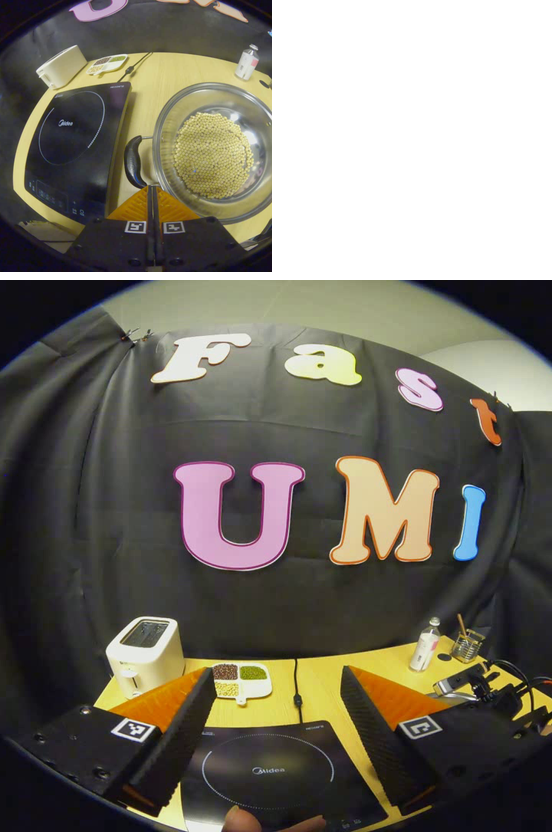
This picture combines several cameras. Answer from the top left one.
For this image, determine the depth of the induction cooktop near x=77, y=143. Answer: approximately 20.4 cm
I want the one farther from the camera, the spot at pixel x=79, y=139 or the spot at pixel x=155, y=219. Answer: the spot at pixel x=79, y=139
quick check: the spot at pixel x=157, y=61 or the spot at pixel x=53, y=136 closer to cam? Answer: the spot at pixel x=53, y=136
What's the depth to the spot at pixel x=61, y=127? Answer: approximately 22.9 cm
What is the direct line distance between the induction cooktop near x=77, y=143 and the spot at pixel x=136, y=138? Answer: approximately 11.0 cm
Estimate the distance that separates the spot at pixel x=79, y=139 and the spot at pixel x=61, y=127. Answer: approximately 6.9 cm
depth of the spot at pixel x=146, y=50 Answer: approximately 42.5 cm
How far from the camera would you say the spot at pixel x=136, y=138 is? Answer: approximately 19.2 cm
